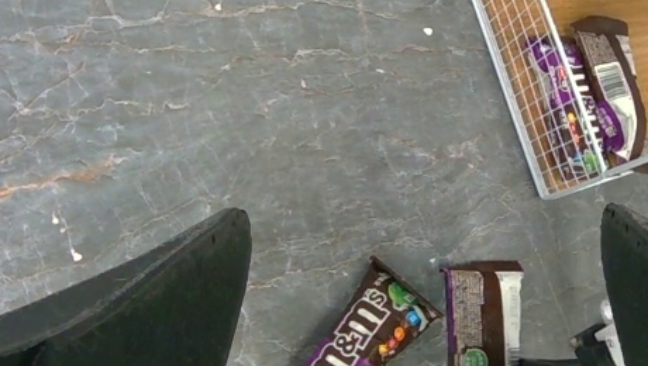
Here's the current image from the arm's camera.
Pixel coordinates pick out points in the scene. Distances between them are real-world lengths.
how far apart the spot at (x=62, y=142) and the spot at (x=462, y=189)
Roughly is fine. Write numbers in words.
two hundred sixty-six millimetres
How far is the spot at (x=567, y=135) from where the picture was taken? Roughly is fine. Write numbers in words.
four hundred forty millimetres
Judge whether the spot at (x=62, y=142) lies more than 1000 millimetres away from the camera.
no
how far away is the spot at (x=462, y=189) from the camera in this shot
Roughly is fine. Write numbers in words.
four hundred forty-eight millimetres
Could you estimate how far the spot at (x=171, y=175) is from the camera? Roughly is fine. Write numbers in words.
four hundred ten millimetres
